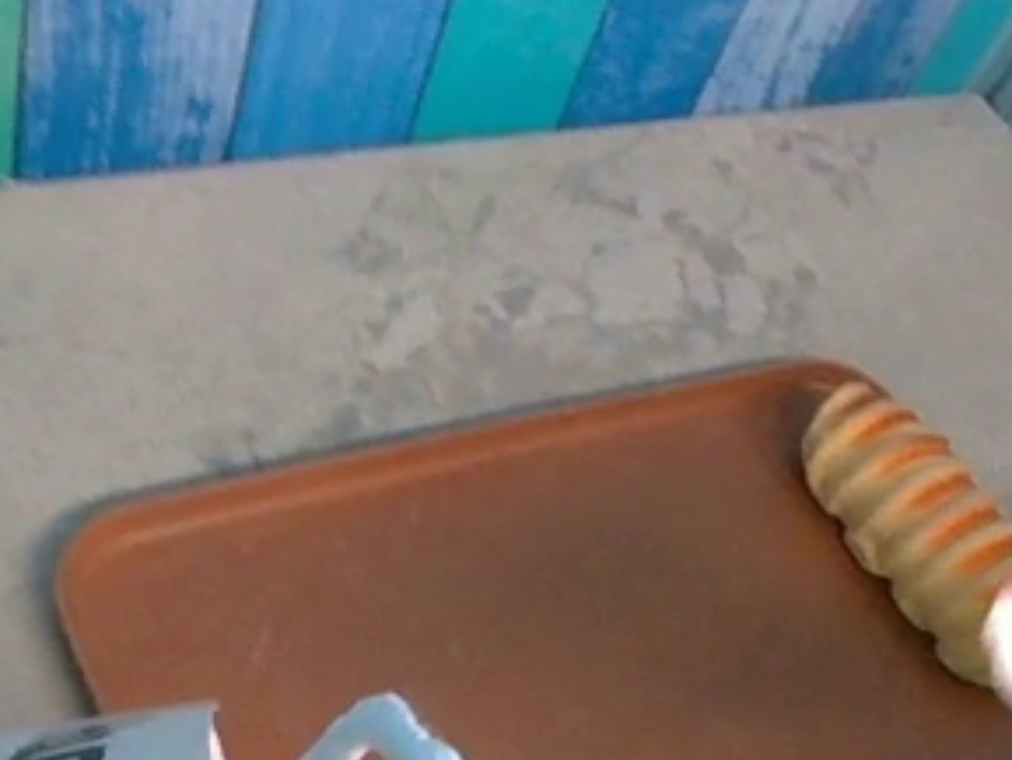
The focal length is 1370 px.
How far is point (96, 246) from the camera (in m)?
0.524
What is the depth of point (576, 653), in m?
0.485
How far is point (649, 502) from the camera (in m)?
0.543
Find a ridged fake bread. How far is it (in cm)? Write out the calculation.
Location: (926, 527)
Edge pixels: (861, 568), (971, 476)
Size in pixels = sqrt((971 - 861)^2 + (568 - 476)^2) = 143 px
Physical size: about 5.9 cm
Distance = focal length * physical size / size in pixels = 1370 * 5.9 / 143 = 56.5 cm
